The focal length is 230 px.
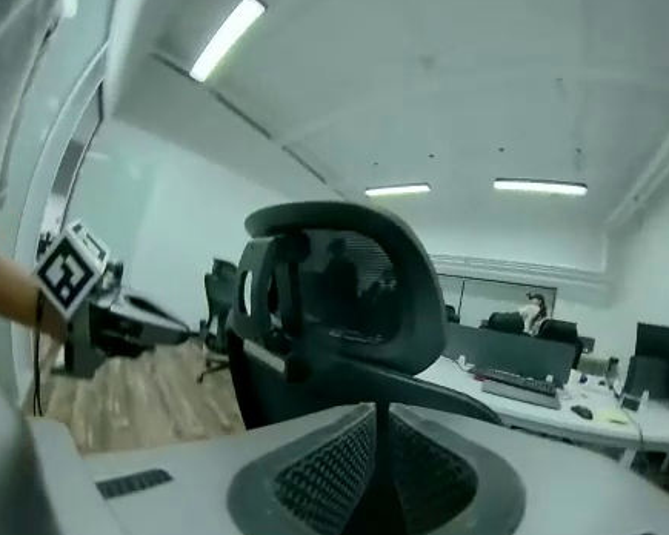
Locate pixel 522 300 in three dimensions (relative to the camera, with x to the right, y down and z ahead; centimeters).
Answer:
(340.8, 57.0, 336.0)

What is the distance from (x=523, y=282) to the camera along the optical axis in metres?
3.25

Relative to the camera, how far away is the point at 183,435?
1179 millimetres

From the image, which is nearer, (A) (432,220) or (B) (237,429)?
(B) (237,429)

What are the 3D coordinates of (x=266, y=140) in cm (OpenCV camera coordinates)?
(-123.2, -221.1, 386.9)

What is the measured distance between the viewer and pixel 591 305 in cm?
232.8

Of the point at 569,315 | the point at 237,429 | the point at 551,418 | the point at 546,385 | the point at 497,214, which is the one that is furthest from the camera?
the point at 497,214

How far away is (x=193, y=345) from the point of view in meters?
2.77

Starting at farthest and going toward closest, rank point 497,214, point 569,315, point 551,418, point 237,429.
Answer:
point 497,214 > point 569,315 > point 237,429 > point 551,418

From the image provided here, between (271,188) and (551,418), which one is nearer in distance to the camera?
(551,418)

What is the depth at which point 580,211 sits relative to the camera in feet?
8.56

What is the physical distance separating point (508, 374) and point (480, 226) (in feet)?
11.74

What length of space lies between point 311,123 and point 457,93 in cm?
215.1

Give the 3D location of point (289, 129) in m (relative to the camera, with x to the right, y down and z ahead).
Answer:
(-0.804, -2.303, 3.684)

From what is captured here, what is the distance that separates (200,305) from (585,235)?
20.177 ft

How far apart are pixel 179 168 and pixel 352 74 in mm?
2583

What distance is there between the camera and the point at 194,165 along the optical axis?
3.11 m

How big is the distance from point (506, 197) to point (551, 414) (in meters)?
4.15

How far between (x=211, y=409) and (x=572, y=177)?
5.16m

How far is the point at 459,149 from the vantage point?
9.653ft

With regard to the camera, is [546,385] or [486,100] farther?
[486,100]

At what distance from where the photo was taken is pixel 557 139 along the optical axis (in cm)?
191.1

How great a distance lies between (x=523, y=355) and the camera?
3.298 feet
